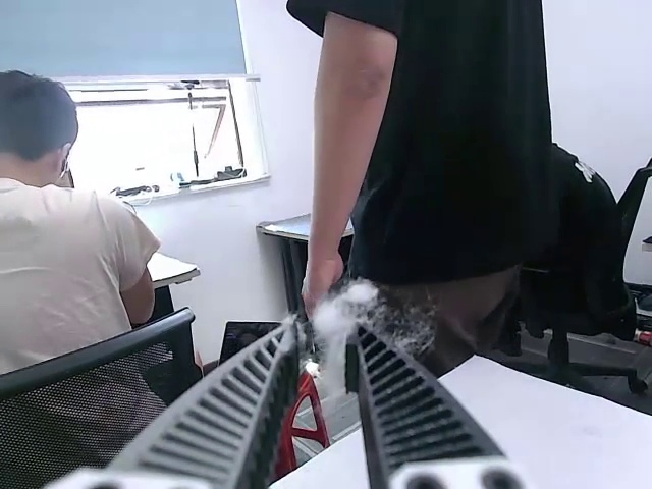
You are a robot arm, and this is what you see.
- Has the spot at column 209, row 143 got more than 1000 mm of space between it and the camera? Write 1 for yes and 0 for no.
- 1
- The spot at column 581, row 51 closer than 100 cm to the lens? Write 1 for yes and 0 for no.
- 0
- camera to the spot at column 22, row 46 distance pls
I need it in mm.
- 1744 mm.
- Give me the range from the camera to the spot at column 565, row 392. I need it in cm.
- 66 cm.
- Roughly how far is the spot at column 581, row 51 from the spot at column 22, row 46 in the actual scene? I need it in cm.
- 245 cm.
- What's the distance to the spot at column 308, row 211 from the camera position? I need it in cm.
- 260 cm.
